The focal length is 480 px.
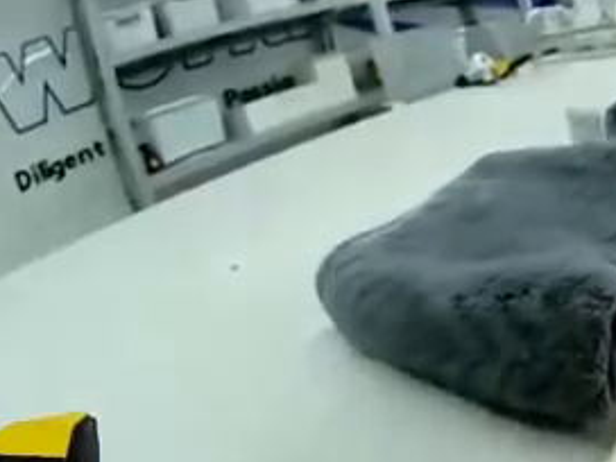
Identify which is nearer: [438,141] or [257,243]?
[257,243]

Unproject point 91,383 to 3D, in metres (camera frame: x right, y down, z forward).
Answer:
(-0.164, 0.114, 0.322)

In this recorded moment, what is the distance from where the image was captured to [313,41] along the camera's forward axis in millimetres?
3016

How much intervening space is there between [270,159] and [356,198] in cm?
54.5

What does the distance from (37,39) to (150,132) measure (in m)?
0.915

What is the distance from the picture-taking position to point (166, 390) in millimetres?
285

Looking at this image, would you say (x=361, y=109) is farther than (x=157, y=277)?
Yes

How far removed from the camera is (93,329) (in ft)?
1.393

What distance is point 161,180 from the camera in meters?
2.119

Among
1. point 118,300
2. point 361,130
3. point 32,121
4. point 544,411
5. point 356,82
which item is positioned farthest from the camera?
point 356,82

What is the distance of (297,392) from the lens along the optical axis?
246mm

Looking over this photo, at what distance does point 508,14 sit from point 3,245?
4.327m

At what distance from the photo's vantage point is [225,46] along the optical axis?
107.34 inches

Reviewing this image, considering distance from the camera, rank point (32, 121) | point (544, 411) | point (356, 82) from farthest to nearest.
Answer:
1. point (356, 82)
2. point (32, 121)
3. point (544, 411)

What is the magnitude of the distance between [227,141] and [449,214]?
7.514 feet

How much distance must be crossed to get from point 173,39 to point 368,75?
1.294 meters

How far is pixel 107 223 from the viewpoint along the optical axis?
8.221 feet

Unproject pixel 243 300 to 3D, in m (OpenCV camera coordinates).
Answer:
(-0.052, 0.055, 0.383)

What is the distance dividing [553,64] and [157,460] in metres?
1.365

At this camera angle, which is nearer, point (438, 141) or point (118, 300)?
point (118, 300)

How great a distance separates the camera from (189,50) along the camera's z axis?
2.619 m

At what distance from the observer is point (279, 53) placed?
9.521 feet

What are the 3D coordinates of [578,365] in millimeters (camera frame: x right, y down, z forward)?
(94, 49, 145)
